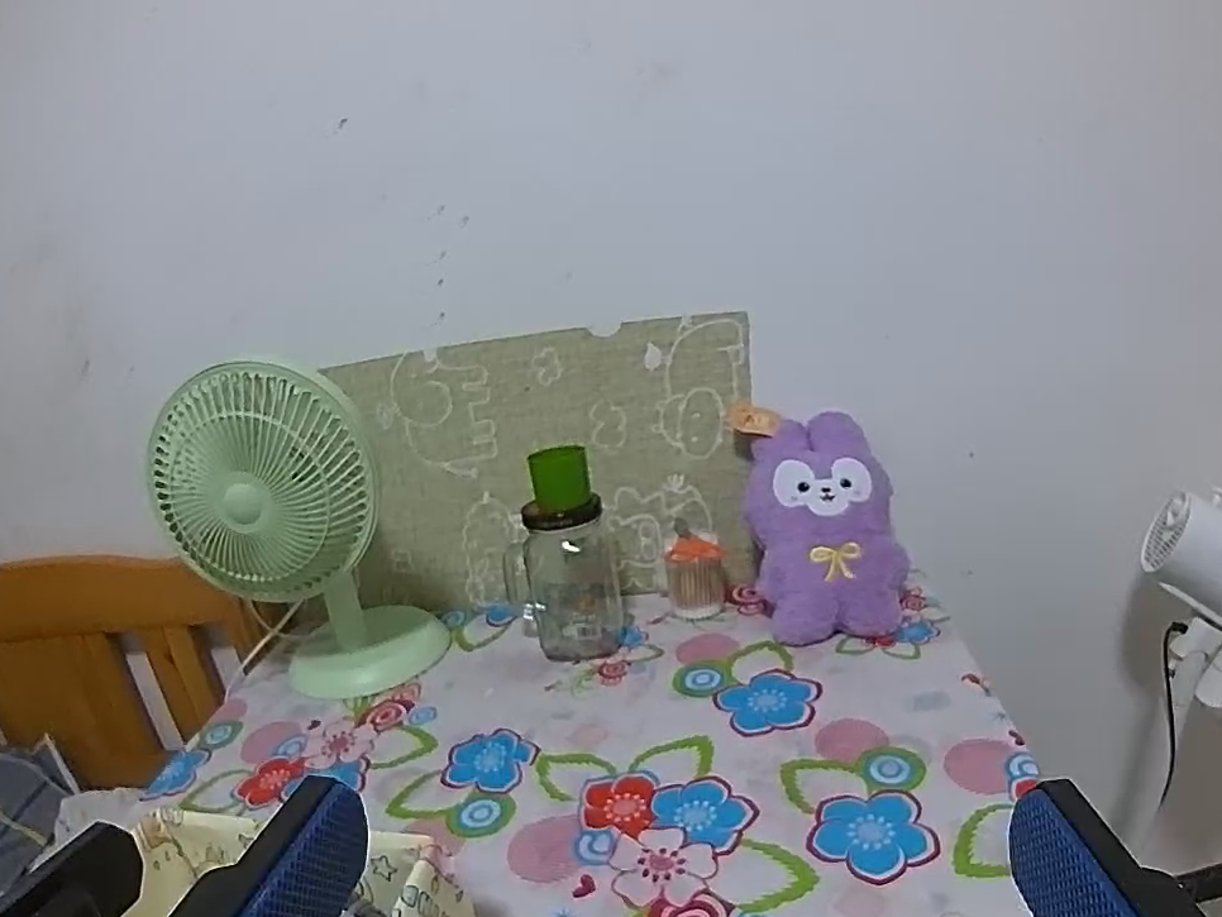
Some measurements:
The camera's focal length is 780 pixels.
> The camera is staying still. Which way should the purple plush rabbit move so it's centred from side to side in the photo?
left
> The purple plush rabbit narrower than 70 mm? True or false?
false
